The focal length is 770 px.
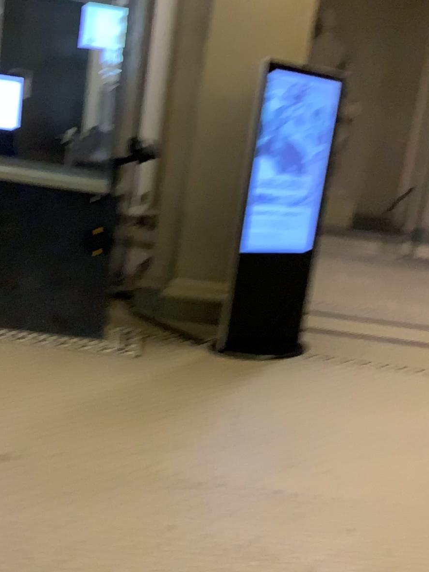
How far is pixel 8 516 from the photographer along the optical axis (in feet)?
8.47

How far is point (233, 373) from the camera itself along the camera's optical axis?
4.37m

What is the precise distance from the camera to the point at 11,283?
4.66m

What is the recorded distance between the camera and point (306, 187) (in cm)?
488

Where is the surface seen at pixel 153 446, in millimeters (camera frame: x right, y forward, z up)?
(-259, 3291, -683)

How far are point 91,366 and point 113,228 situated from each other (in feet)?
3.02

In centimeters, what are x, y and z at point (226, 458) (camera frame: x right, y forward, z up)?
(5, 329, -73)

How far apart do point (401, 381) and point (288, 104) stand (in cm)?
179

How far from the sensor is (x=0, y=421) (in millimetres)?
3298

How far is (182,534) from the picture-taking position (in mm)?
2632

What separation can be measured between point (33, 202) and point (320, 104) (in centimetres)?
186

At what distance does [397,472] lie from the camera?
3385 mm

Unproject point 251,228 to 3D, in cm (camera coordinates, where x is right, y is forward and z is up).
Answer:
(23, 482, 36)

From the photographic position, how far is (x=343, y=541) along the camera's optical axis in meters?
2.74

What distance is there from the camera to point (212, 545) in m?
2.59
